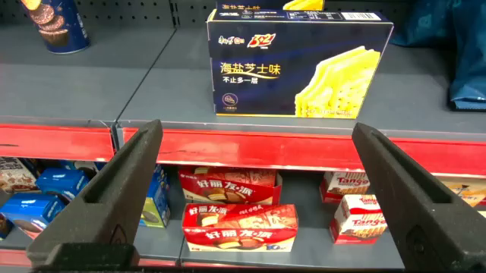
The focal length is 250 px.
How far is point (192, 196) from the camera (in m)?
0.571
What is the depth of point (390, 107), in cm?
27.1
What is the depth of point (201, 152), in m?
0.266
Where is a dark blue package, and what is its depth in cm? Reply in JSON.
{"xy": [468, 87], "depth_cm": 26.2}
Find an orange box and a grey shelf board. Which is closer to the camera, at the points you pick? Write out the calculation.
Orange box: pixel (223, 227), depth ~ 45.5 cm
Grey shelf board: pixel (314, 253), depth ~ 50.1 cm
Comparison: 45.5 < 50.1
Answer: orange box
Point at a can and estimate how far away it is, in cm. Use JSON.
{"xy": [55, 16], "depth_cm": 33.0}
